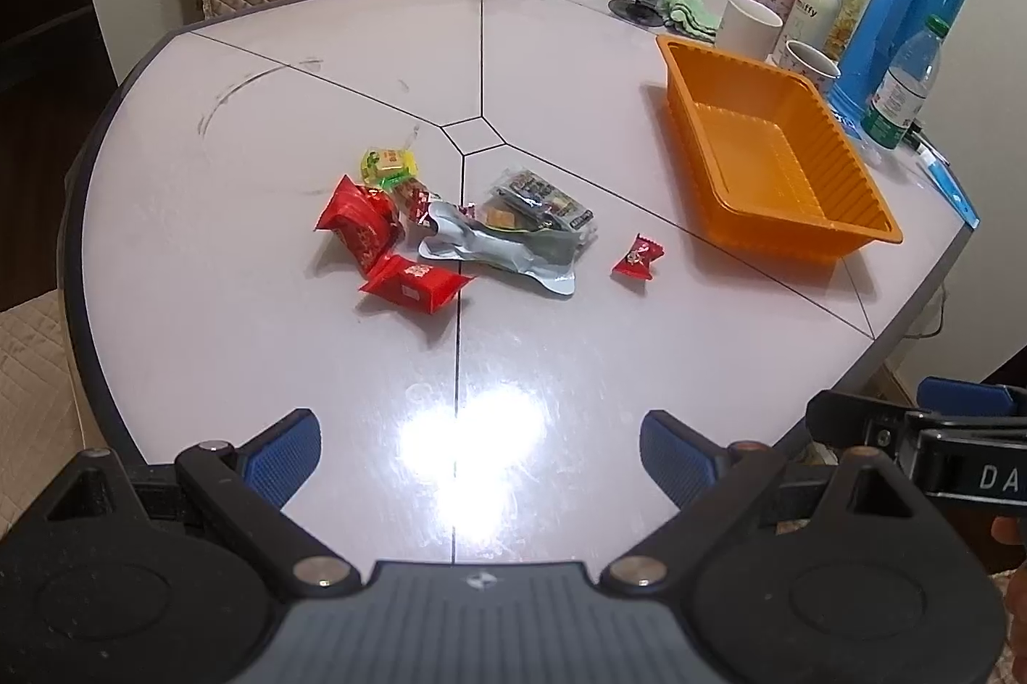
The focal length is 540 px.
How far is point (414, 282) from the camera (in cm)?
34.8
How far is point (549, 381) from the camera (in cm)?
35.4
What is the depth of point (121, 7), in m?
1.095
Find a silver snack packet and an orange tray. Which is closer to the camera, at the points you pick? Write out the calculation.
Silver snack packet: at (544, 256), depth ≈ 39.6 cm
Orange tray: at (782, 180), depth ≈ 51.8 cm
Compare the depths: 39.6 < 51.8
Closer to the camera: silver snack packet
